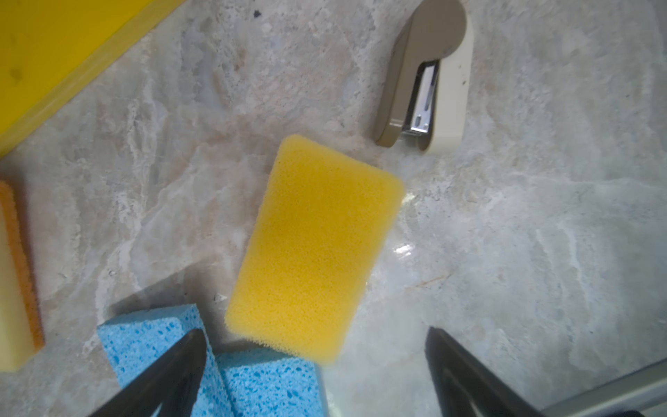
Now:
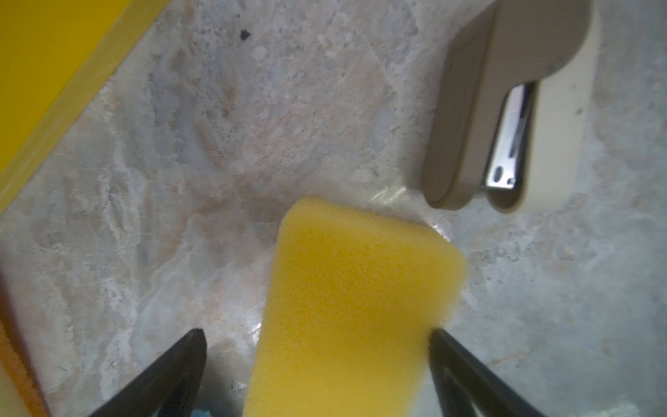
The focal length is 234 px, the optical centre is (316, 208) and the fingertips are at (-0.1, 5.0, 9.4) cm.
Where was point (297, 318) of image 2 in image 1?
[283, 217]
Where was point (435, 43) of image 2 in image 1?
[386, 38]
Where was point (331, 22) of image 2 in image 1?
[318, 14]
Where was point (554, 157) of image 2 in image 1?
[450, 112]
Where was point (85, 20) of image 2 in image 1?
out of view
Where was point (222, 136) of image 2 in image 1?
[232, 84]
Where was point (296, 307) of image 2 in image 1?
[283, 208]
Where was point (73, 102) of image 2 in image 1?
[120, 43]
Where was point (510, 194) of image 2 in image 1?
[426, 138]
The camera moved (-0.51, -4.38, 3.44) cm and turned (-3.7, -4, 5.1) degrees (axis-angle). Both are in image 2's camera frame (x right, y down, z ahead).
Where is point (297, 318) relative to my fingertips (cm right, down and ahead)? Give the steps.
Match in image 1: (283, 217)
Lens distortion: small
Without the rotation = (283, 217) rotated by (3.7, 4, -5.1) degrees = (300, 204)
Disparity in y = 204 - 318 = -114 px
Pixels from centre = 204 - 208 = -4 px
Depth = (focal length * move down - pixels from centre * move ahead) / disparity = (234 * (-4.38) - (-4) * 3.44) / (-114) = (-1024.92 - (-13.76)) / (-114) = -1011.16 / (-114) = 8.9 cm
Right of the camera ~ -0.7 cm
Down from the camera ~ 3.9 cm
Offset = (right, down, depth) - fingertips = (-0.7, 3.9, 8.9) - (-0.1, 5.0, 9.4) = (-0.6, -1.1, -0.5) cm
Between the fingers? maybe
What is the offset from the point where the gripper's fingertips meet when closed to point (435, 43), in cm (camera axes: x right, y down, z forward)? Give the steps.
Match in image 1: (386, 38)
Lens distortion: small
Without the rotation = (386, 38) rotated by (3.7, 4, -5.1) degrees = (391, 3)
Disparity in x = 391 - 435 = -44 px
Pixels from centre = 391 - 316 = 75 px
Depth = (focal length * move right - pixels from centre * move ahead) / disparity = (234 * (-0.51) - 75 * 3.44) / (-44) = (-119.34 - 258) / (-44) = -377.34 / (-44) = 8.6 cm
Right of the camera ~ 4.4 cm
Down from the camera ~ -5.7 cm
Offset = (right, down, depth) - fingertips = (4.4, -5.7, 8.6) - (-0.1, 5.0, 9.4) = (4.5, -10.7, -0.8) cm
Between the fingers? no
